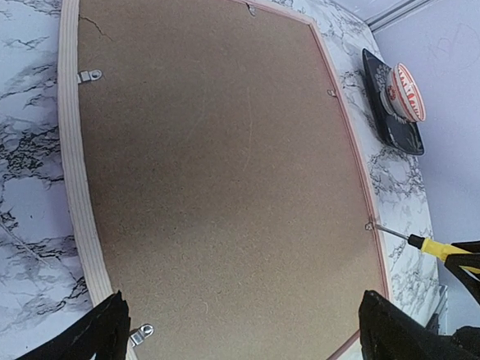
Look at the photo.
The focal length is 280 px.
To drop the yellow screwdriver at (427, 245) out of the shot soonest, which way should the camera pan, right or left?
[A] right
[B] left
B
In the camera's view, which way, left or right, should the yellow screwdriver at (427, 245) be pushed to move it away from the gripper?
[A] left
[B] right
B
